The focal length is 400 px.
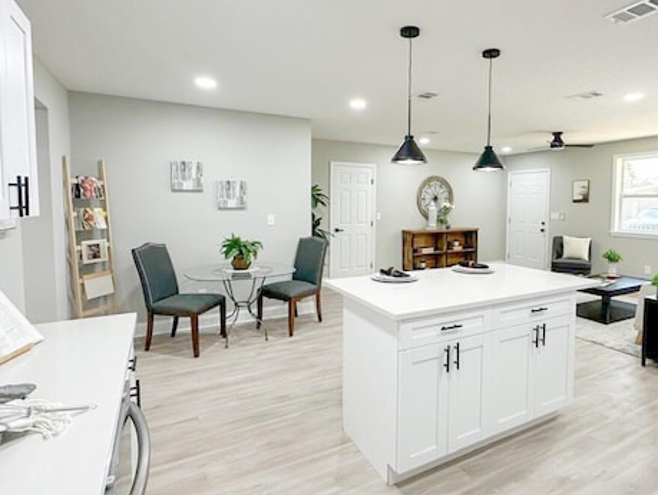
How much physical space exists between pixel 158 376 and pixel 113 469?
2.60m

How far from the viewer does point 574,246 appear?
6.60 metres

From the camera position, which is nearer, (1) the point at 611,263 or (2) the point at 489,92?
(2) the point at 489,92

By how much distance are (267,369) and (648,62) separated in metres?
3.91

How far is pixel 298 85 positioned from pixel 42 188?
88.8 inches

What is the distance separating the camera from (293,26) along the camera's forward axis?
2403 mm

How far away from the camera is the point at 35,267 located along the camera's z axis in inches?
140

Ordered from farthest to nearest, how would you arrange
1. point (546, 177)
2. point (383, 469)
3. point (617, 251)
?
point (546, 177), point (617, 251), point (383, 469)

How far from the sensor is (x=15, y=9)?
160cm

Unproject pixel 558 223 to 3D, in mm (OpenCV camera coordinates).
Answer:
(4437, -479, 7239)

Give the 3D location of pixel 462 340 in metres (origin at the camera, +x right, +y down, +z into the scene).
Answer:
(0.73, 0.49, 2.12)

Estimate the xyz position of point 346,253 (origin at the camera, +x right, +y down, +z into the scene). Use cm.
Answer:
(34, 8, 707)

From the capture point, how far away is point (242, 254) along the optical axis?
4200mm

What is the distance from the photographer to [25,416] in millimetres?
1151

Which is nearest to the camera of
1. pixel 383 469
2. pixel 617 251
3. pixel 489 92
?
pixel 383 469

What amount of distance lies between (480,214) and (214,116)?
587cm

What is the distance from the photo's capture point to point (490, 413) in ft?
7.49

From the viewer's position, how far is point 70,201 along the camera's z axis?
3.89 metres

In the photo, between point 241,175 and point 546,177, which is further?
point 546,177

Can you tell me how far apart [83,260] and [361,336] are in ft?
9.89

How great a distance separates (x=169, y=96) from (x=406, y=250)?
15.5 feet

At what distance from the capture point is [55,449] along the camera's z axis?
1.07m
